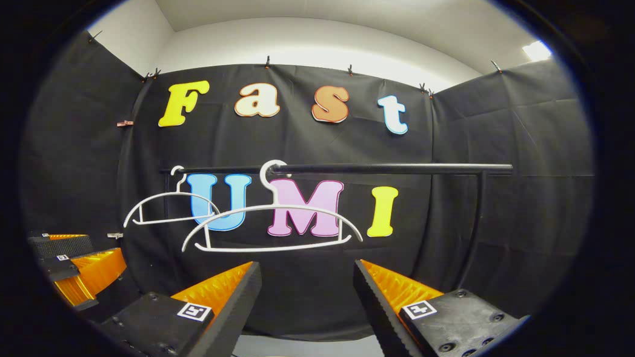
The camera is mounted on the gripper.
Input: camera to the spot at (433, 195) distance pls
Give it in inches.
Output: I'd say 42.0 in.
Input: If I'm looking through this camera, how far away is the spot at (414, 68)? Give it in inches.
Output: I'd estimate 52.5 in.
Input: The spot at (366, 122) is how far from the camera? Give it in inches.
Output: Its depth is about 38.7 in.
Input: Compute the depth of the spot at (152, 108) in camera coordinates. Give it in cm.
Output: Looks like 70.2 cm.
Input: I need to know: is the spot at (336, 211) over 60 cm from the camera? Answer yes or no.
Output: yes
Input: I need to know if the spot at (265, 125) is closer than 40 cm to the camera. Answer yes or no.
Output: no
